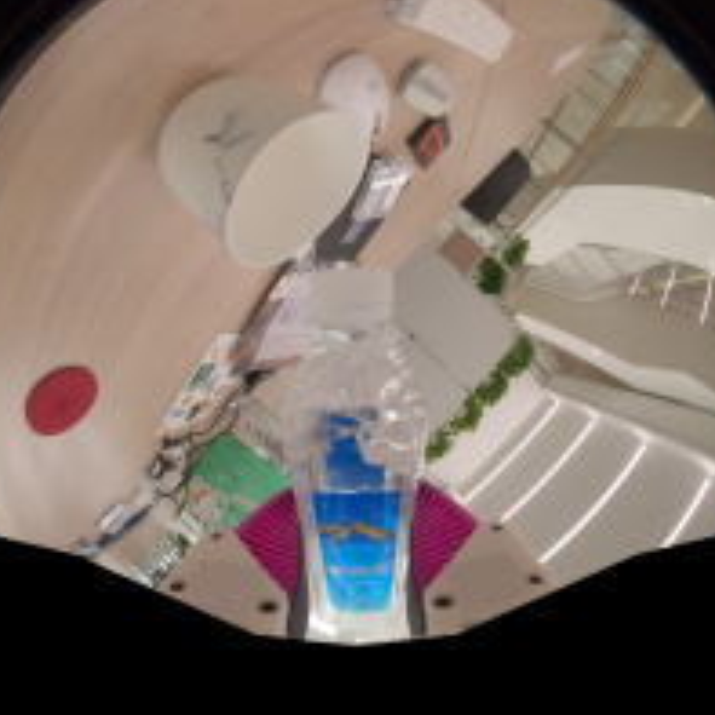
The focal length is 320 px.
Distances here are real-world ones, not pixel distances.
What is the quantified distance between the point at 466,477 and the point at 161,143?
26.002ft

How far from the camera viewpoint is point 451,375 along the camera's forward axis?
2.895 meters

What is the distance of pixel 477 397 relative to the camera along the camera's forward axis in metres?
2.953

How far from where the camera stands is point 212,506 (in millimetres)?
687

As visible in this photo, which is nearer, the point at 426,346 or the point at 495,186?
the point at 495,186

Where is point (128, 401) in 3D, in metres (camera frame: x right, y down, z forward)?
(-0.262, 0.050, 0.291)

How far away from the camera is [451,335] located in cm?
287.8

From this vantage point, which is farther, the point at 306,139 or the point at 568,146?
the point at 568,146

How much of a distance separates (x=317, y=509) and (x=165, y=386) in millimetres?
330

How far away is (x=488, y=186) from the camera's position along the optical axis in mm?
1221

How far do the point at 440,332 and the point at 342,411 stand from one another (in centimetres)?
290.8

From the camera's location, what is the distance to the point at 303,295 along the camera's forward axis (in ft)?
1.558

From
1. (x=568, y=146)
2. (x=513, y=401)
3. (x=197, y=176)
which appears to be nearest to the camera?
(x=197, y=176)

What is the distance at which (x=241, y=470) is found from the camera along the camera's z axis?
0.717 metres

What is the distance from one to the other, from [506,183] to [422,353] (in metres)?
1.880

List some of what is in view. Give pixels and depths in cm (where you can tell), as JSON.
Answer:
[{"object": "white bucket", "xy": [255, 161], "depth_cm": 10.5}, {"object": "round red disc", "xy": [63, 397]}]

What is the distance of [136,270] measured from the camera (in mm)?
190

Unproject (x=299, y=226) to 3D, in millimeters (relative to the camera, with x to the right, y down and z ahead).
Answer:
(-33, -73, 165)
